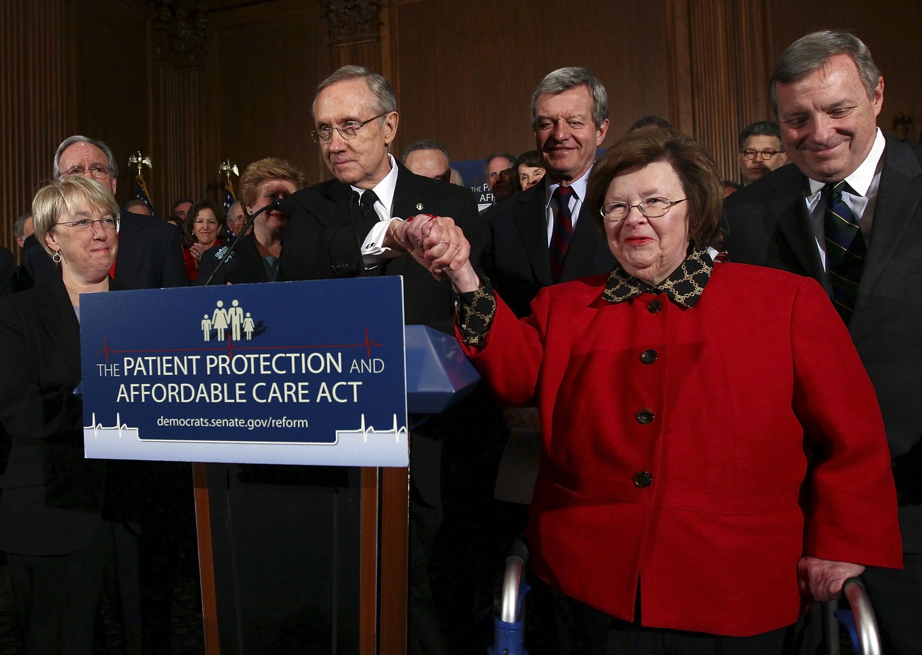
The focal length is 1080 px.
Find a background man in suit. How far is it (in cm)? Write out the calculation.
Position in the image: (563, 185)
Endpoints: (523, 315), (583, 68)
Apparent span = sqrt((583 - 523)^2 + (315 - 68)^2) = 254 px
Physical span ≈ 72.7 cm
Depth = focal length * physical span / apparent span = 1080 * 72.7 / 254 = 309.1 cm
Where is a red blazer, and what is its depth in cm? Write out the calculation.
Position in the image: (697, 448)
Endpoints: (465, 349), (900, 540)
Apparent span = sqrt((900 - 465)^2 + (540 - 349)^2) = 475 px
Physical span ≈ 93.4 cm
Depth = focal length * physical span / apparent span = 1080 * 93.4 / 475 = 212.4 cm
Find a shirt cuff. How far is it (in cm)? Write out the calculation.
Position in the image: (476, 313)
Endpoints: (469, 345), (483, 278)
Apparent span = sqrt((483 - 469)^2 + (345 - 278)^2) = 68 px
Physical span ≈ 13.8 cm
Depth = focal length * physical span / apparent span = 1080 * 13.8 / 68 = 219.2 cm
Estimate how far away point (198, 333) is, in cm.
200.4
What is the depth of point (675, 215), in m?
2.22
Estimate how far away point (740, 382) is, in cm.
211.7
